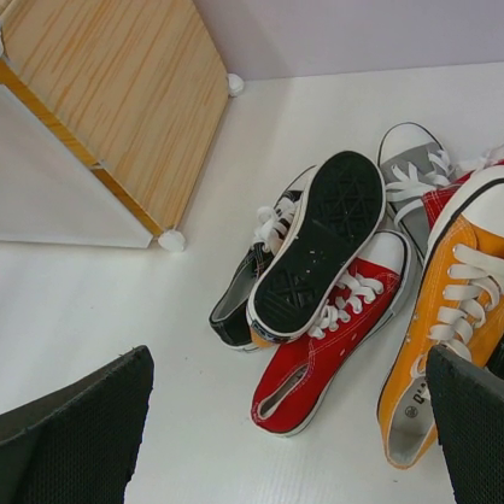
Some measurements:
Wider than 15 cm? I mean the black shoe @ (339, 216). Reply YES or NO.
NO.

Which one's further back, the red shoe @ (369, 294) or the orange shoe @ (490, 238)? Reply in plain English.
The red shoe is the farther one.

What's the 3D distance the black shoe @ (339, 216) to the grey sneaker @ (414, 163)? Reply in plain English.
About 11.8 cm apart.

The red shoe @ (369, 294) from the orange shoe @ (490, 238), distance? Reply in plain English.
About 14.8 cm, straight-line.

